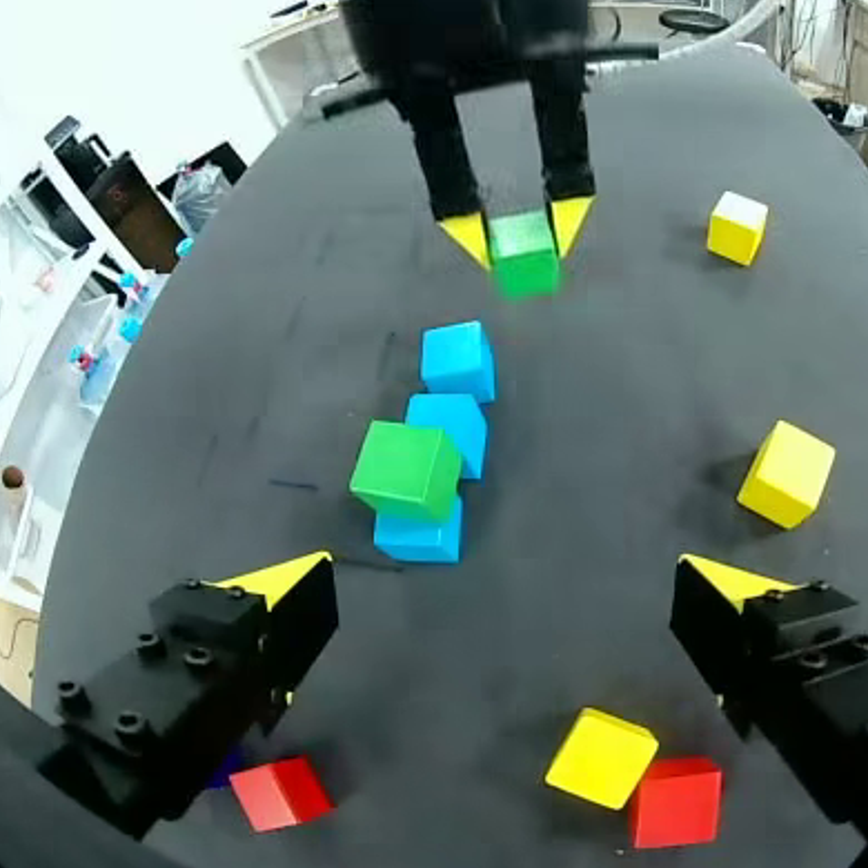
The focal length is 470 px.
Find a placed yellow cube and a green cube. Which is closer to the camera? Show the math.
Placed yellow cube: pixel (740, 219), depth ≈ 23.7 cm
Green cube: pixel (408, 468), depth ≈ 16.4 cm
Compare the depths: 16.4 < 23.7
Answer: green cube
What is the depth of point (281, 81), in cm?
223.4
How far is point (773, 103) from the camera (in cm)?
36.9
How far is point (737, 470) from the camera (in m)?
0.20
